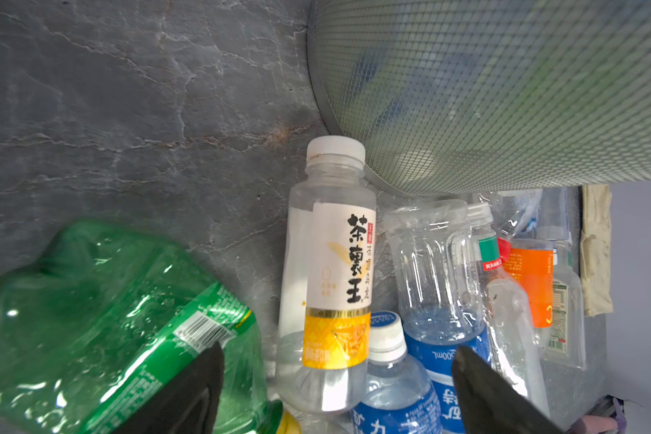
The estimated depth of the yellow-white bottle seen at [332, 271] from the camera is 139 millimetres.
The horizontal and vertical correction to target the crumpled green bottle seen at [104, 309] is 96 millimetres to the left and 8 millimetres up.
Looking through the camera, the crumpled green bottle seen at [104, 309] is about 107 millimetres away.
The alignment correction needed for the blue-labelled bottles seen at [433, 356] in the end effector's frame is 79 millimetres to the right and 84 millimetres down.
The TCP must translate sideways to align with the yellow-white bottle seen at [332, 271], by 2 millimetres to the right.
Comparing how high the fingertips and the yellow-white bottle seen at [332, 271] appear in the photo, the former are lower.
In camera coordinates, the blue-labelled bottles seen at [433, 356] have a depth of 190 millimetres.
